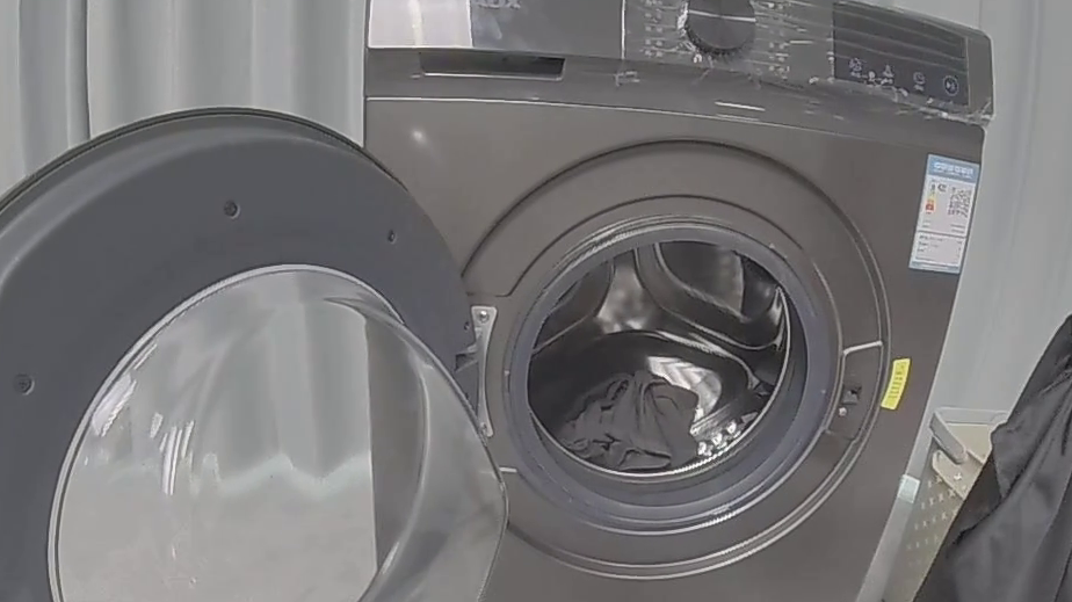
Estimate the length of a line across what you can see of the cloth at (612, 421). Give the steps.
True size ≈ 17.8 cm
Edges: (563, 423), (692, 420)
Size in the image = √((692 - 563)² + (423 - 420)²) = 129 px
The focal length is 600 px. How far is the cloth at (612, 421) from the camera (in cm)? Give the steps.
Depth = focal length × true size / size in the image = 600 × 17.8 / 129 = 82.8 cm
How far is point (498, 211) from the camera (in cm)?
53.5
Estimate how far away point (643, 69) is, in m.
0.478
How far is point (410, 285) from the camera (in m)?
0.437
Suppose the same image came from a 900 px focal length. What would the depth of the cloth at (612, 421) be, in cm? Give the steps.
Depth = focal length × true size / size in the image = 900 × 17.8 / 129 = 124.2 cm
